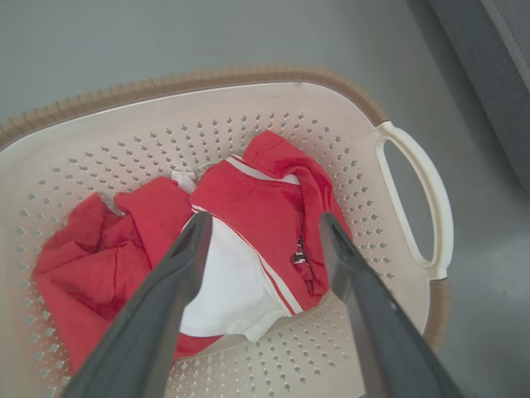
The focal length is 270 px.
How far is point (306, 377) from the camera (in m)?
0.209
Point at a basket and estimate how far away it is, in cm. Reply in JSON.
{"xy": [91, 144], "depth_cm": 19.6}
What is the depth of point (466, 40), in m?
0.337
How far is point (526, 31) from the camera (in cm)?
26.3
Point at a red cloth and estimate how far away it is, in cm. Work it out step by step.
Pixel: (101, 255)
Edges: (53, 318), (158, 178)
Apparent size = √((158 − 53)² + (318 − 178)²) = 175 px
True size ≈ 15.0 cm
Distance = focal length × true size / apparent size = 270 × 15.0 / 175 = 23.1 cm
